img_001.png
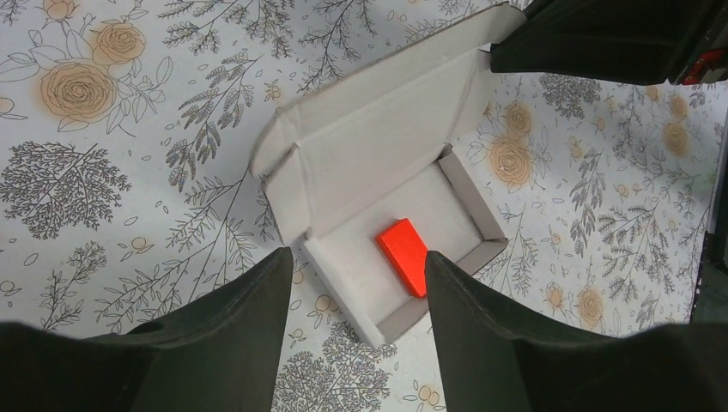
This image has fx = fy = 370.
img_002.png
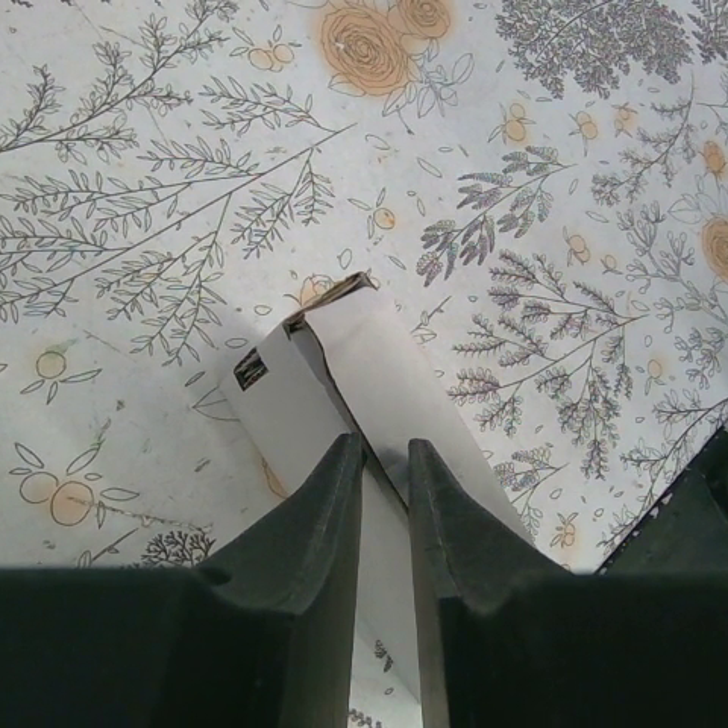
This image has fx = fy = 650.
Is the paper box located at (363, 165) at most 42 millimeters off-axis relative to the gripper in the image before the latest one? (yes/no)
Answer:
Yes
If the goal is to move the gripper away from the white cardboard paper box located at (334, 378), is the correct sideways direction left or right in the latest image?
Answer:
Right
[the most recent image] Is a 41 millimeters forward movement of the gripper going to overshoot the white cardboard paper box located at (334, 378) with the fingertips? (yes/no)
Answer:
Yes
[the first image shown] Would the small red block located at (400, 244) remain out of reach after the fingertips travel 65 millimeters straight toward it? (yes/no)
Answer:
Yes
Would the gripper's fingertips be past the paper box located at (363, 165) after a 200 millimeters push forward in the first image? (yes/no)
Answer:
Yes
